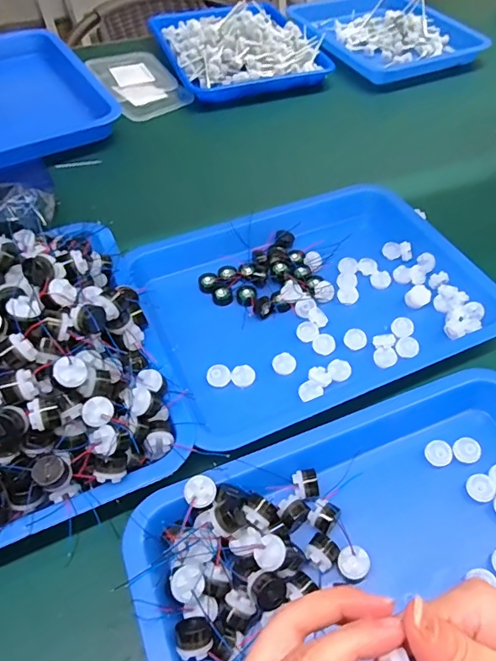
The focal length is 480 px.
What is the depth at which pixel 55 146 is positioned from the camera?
704mm

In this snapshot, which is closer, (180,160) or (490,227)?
(490,227)

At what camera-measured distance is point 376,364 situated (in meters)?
0.43

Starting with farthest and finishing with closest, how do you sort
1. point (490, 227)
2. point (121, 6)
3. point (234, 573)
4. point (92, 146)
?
point (121, 6), point (92, 146), point (490, 227), point (234, 573)

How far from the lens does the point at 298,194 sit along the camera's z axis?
37.39 inches

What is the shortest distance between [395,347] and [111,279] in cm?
28.1

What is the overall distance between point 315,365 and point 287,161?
58.6 centimetres

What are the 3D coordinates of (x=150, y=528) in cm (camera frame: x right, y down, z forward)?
(-6.5, 13.4, 32.2)

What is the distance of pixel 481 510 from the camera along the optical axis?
13.48 inches

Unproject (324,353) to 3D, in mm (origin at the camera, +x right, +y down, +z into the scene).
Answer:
(72, 22, 445)

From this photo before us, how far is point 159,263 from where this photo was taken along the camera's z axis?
51.2 cm

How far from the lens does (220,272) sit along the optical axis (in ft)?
1.69

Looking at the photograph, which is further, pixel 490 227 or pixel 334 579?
pixel 490 227

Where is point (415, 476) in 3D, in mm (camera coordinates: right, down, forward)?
(133, 116, 366)

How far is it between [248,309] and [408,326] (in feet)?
0.51

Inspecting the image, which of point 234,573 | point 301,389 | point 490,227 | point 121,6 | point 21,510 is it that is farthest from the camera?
point 121,6

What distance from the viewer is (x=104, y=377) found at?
0.36 m

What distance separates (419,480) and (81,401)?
26.2 cm

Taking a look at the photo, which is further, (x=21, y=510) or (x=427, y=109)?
(x=427, y=109)

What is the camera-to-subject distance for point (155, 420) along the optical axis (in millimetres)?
371

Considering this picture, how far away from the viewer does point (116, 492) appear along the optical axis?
13.56 inches

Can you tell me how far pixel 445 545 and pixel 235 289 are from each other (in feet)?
0.99

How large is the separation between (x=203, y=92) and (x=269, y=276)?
41.8cm
